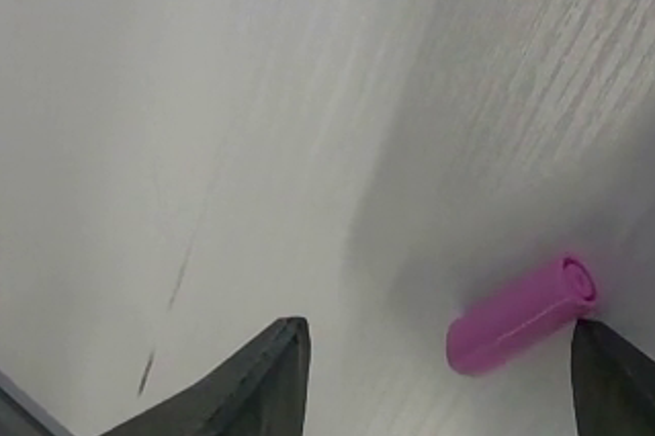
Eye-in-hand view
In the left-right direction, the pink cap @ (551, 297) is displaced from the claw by 0.021 m to the right.
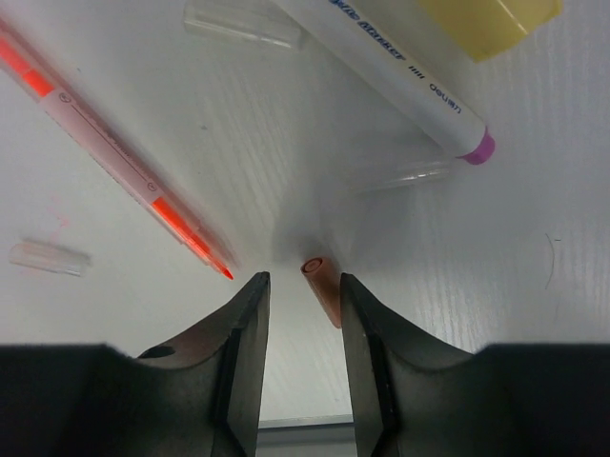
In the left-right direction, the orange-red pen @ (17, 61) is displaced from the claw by 0.094 m to the left.
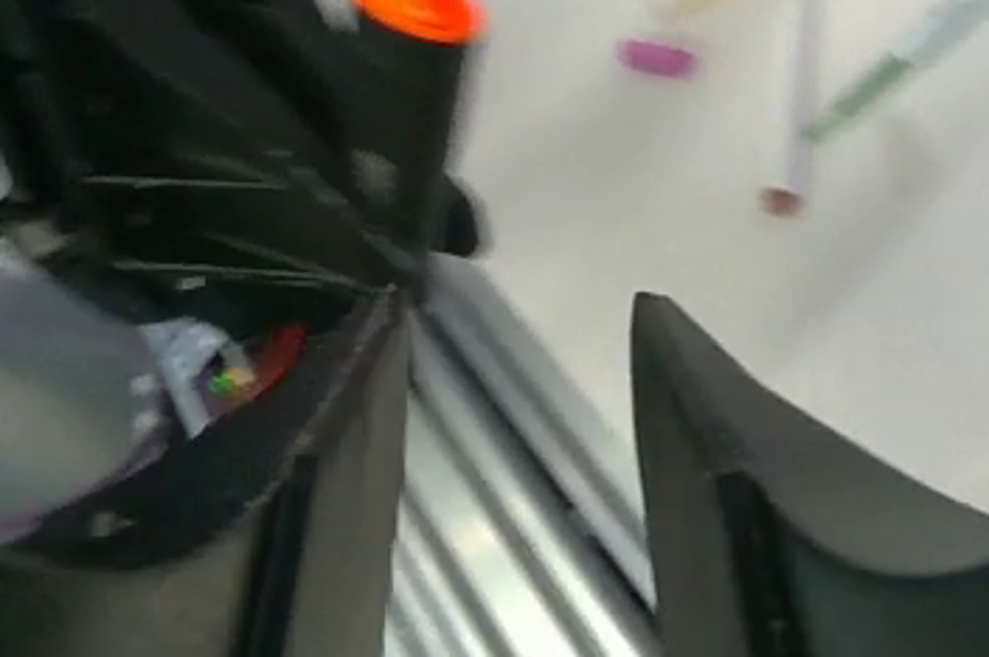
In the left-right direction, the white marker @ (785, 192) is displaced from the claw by 0.099 m to the right.
